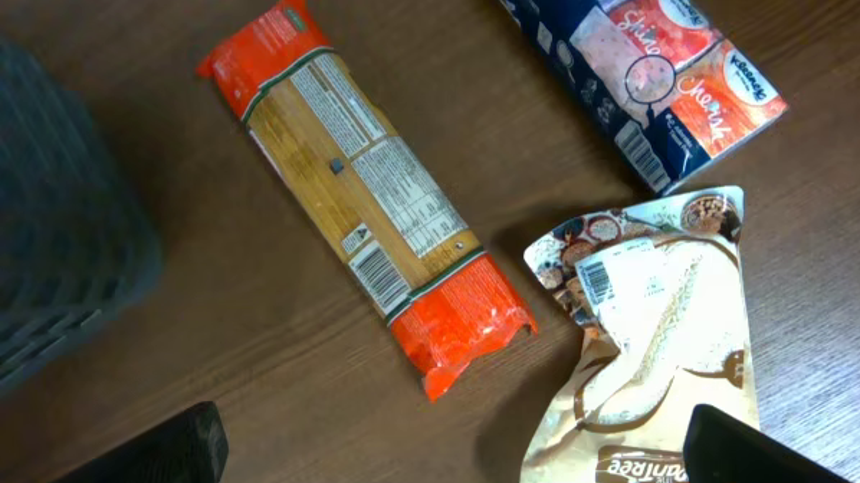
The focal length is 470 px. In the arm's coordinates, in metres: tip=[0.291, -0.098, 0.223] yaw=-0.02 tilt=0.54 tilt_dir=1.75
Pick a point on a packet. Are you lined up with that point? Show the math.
Packet: at (449, 305)
Where the gripper would land: (495, 341)
Offset right in the image ≈ -0.027 m
Offset up in the image ≈ 0.023 m
Image right, in the arm's axes = (cos(yaw), sin(yaw)) = (cos(-0.02), sin(-0.02)) = (1.000, -0.020)
Image up, in the arm's axes = (-sin(yaw), cos(yaw)) = (0.020, 1.000)
Move = offset right * image right + offset up * image up = -0.027 * (1.000, -0.020) + 0.023 * (0.020, 1.000) = (-0.027, 0.024) m
Goal = tip + move = (0.291, -0.098) + (-0.027, 0.024) = (0.264, -0.074) m
Length of the move = sqrt((-0.027)^2 + 0.024^2) = 0.036 m
Lined up (within 0.02 m)? 0.036 >= 0.02, so no
